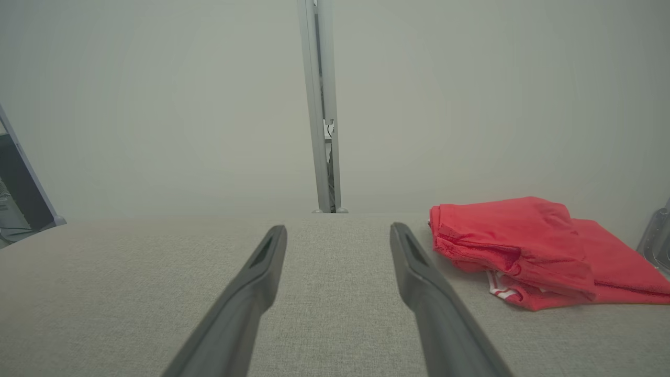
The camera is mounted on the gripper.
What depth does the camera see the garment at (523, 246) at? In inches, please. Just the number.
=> 10.1
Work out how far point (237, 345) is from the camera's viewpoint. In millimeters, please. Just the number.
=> 64
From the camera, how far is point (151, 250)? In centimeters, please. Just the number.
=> 40.1
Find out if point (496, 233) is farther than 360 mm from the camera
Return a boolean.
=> False
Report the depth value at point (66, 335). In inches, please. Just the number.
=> 9.9
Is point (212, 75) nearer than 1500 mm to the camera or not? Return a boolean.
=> True
